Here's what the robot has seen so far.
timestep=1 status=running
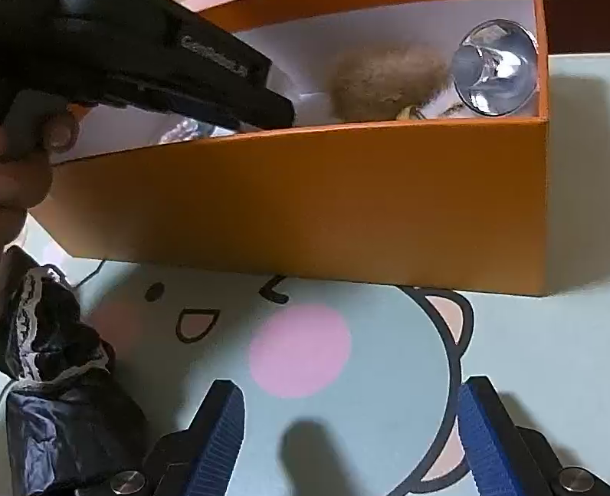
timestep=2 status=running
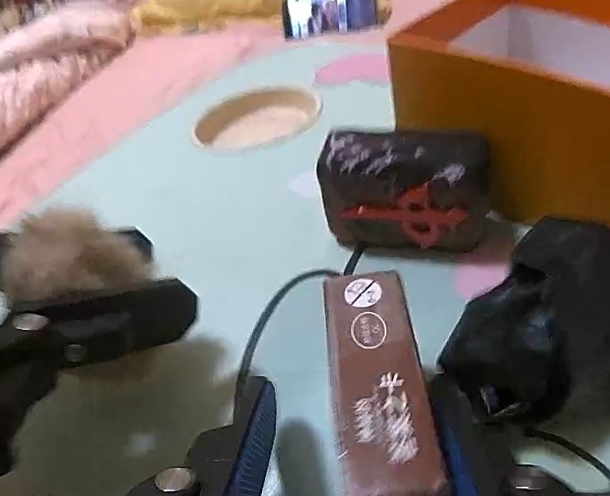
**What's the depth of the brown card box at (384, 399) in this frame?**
about 8.6 cm

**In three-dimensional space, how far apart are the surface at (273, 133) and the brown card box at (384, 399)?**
about 21.5 cm

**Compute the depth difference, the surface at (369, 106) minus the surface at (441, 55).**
about 11.3 cm

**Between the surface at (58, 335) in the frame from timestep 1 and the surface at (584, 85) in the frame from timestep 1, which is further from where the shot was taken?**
the surface at (584, 85) in the frame from timestep 1

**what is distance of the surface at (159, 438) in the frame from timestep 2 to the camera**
about 13.7 cm

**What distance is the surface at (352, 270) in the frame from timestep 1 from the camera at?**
about 16.2 cm

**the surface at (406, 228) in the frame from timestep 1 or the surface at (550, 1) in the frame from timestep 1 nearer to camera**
the surface at (406, 228) in the frame from timestep 1

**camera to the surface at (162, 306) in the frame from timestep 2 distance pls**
about 12.3 cm

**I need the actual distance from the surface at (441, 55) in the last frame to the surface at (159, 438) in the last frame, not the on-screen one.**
about 15.6 cm

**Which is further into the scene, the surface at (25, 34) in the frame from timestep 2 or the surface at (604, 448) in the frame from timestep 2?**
the surface at (25, 34) in the frame from timestep 2

